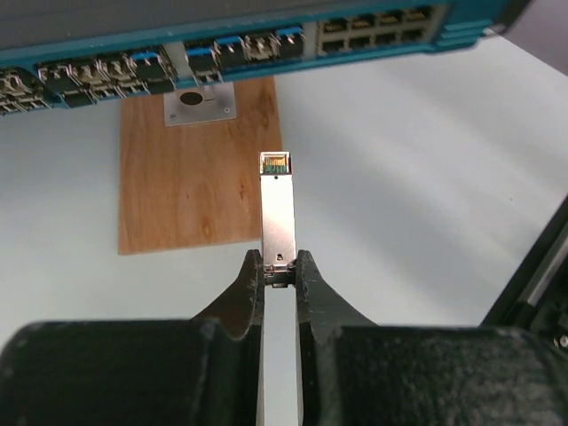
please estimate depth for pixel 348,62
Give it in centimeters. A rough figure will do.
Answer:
about 19 centimeters
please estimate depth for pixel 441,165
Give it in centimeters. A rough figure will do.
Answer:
about 47 centimeters
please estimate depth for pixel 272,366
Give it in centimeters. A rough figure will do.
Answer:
about 7 centimeters
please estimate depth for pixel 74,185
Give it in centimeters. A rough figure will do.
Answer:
about 46 centimeters
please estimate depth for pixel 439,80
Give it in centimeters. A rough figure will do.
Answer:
about 51 centimeters
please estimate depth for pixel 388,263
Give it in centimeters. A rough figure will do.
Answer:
about 44 centimeters
